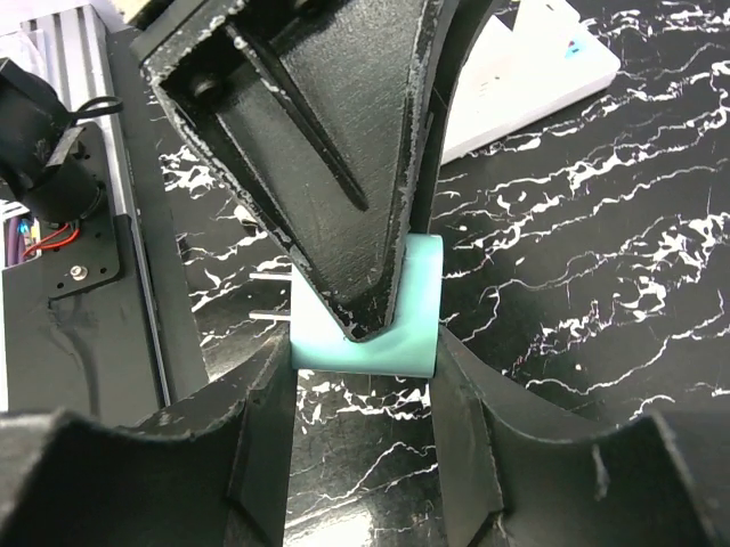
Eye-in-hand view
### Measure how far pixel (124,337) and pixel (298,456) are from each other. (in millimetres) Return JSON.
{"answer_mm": 186}

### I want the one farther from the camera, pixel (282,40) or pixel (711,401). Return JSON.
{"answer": "pixel (711,401)"}

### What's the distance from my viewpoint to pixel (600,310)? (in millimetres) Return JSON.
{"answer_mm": 379}

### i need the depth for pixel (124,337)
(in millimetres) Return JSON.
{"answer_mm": 388}

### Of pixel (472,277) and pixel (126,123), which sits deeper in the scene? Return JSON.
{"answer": "pixel (126,123)"}

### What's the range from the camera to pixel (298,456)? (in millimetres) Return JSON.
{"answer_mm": 345}

